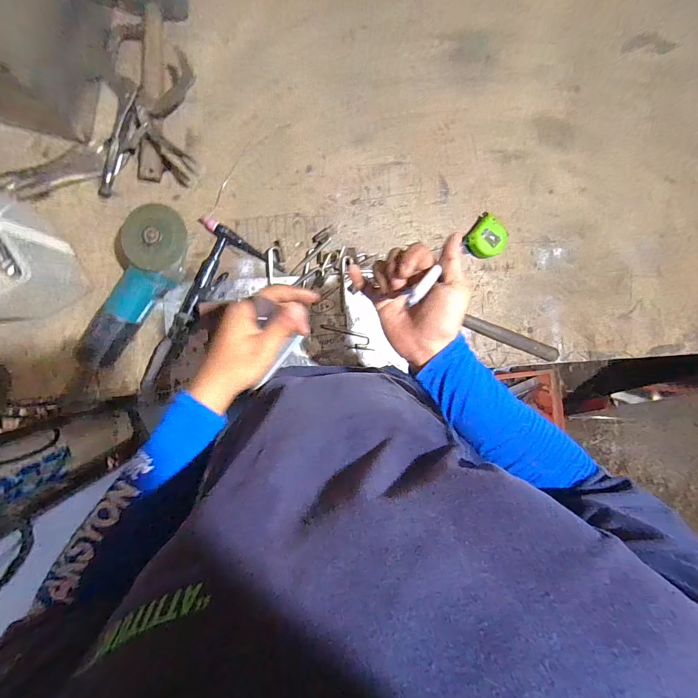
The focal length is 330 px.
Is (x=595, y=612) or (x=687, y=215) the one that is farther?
(x=687, y=215)

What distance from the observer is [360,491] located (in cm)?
21.6

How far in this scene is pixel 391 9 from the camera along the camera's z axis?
1.939 feet

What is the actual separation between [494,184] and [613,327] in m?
0.362

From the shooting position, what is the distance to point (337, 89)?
1.941ft

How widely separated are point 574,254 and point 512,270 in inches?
4.66

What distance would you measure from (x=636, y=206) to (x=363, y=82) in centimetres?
54.8

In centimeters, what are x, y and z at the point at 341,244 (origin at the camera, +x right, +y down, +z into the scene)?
(-1.5, -19.4, 61.9)

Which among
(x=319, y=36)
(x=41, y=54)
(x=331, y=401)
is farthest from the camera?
(x=319, y=36)

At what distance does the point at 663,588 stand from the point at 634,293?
25.75 inches

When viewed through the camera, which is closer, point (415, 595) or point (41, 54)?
point (415, 595)

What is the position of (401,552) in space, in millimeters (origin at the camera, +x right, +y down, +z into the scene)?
(28, 106, 174)

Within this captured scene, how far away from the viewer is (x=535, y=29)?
59.4 centimetres

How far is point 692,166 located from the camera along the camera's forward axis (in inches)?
23.55

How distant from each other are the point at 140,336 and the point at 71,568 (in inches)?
16.05

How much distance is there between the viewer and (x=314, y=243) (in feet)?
2.017

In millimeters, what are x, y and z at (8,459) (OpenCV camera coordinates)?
(-862, 280, 846)

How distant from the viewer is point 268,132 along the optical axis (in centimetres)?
59.4

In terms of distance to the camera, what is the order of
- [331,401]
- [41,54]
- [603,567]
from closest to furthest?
[603,567], [331,401], [41,54]

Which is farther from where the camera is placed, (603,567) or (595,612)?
(603,567)

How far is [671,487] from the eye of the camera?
168.4 cm

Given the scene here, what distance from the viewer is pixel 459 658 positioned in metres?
0.134

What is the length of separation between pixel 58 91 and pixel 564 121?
0.836 m
